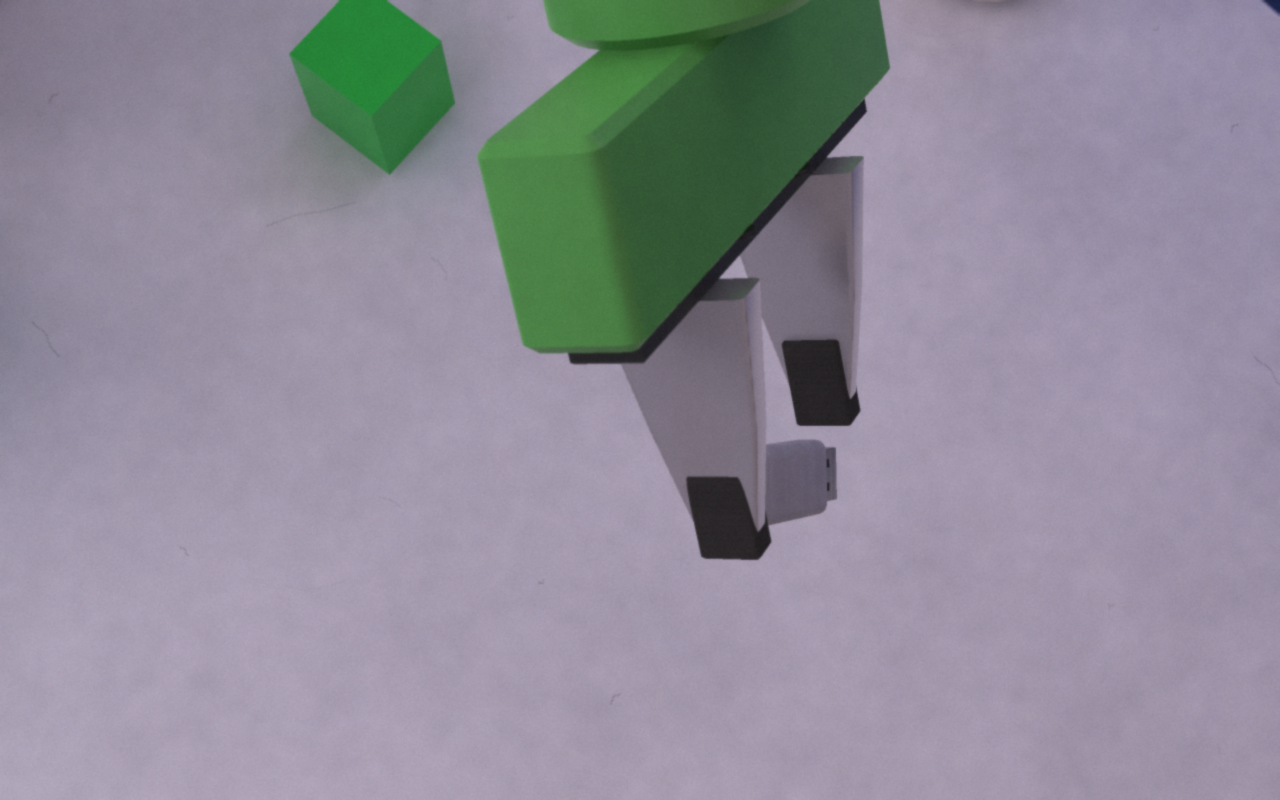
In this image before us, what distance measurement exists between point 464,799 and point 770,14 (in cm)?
39.6

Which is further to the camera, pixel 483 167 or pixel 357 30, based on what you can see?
pixel 357 30

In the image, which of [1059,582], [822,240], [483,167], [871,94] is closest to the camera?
[483,167]

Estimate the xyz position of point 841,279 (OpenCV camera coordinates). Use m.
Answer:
(0.044, -0.027, 0.492)

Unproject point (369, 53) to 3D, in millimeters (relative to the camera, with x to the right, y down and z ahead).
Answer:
(-95, -121, 781)

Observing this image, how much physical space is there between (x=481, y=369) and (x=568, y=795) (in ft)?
0.51

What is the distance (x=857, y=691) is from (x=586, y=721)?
93mm

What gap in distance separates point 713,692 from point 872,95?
0.758 feet

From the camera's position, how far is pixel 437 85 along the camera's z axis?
2.642 feet

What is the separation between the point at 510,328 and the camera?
0.80 metres

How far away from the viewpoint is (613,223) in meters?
0.39

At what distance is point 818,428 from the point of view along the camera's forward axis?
78.8 centimetres

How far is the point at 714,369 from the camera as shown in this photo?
1.437 ft

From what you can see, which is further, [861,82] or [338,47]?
[338,47]

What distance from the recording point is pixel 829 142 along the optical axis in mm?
493

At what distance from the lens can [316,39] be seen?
78.3cm

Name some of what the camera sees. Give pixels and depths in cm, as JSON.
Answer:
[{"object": "block", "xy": [374, 78], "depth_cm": 77.8}]

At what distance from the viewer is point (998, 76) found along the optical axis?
2.720 ft
